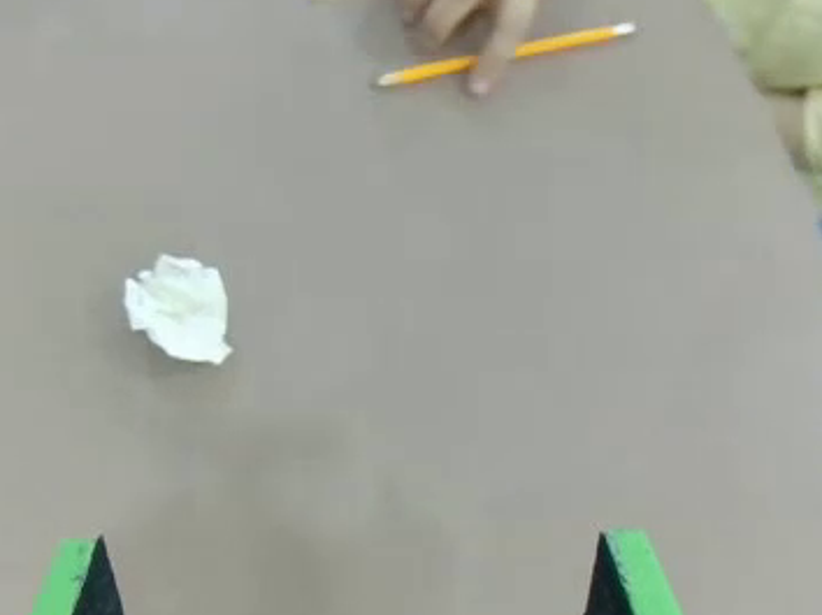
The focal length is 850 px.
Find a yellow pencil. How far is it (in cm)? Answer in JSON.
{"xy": [595, 35], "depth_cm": 49.9}
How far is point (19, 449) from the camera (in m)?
0.394
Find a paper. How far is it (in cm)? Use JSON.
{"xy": [177, 298], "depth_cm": 40.0}
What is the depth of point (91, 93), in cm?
44.6
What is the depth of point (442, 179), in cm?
46.4
